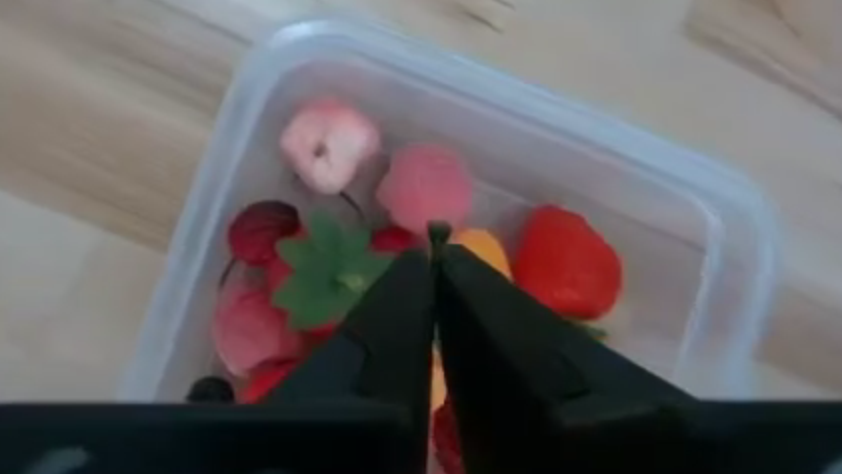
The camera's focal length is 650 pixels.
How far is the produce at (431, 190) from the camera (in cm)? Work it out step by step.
Actual size ≈ 3.0 cm
Opposite edges: (388, 169), (469, 209)
Size in pixels = √((469 − 388)² + (209 − 169)²) = 90 px
Depth = focal length × actual size / size in pixels = 650 × 3.0 / 90 = 21.7 cm
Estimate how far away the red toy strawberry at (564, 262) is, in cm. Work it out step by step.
Actual size ≈ 3.8 cm
Opposite edges: (520, 240), (618, 289)
Size in pixels = √((618 − 520)² + (289 − 240)²) = 110 px
Depth = focal length × actual size / size in pixels = 650 × 3.8 / 110 = 22.5 cm
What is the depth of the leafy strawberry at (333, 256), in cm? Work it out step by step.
Actual size ≈ 3.3 cm
Opposite edges: (282, 308), (361, 229)
Size in pixels = √((361 − 282)² + (308 − 229)²) = 112 px
Depth = focal length × actual size / size in pixels = 650 × 3.3 / 112 = 19.2 cm
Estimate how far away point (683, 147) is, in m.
0.265
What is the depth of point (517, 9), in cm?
24.3
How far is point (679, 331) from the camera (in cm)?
26.9
